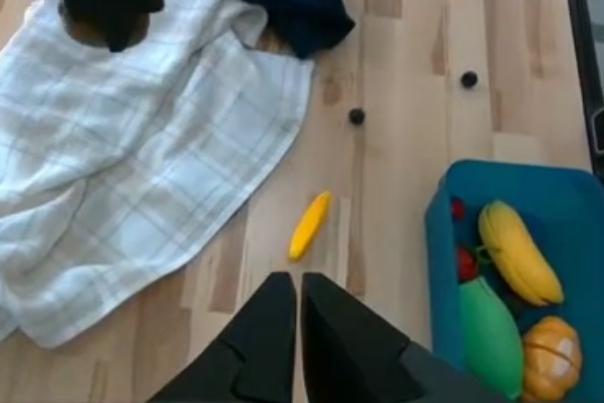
the yellow banana at <521, 262> span	9.0 cm
the yellow banana at <521, 262> physical width	3.5 cm
camera-to-yellow banana at <521, 262> distance	42.0 cm
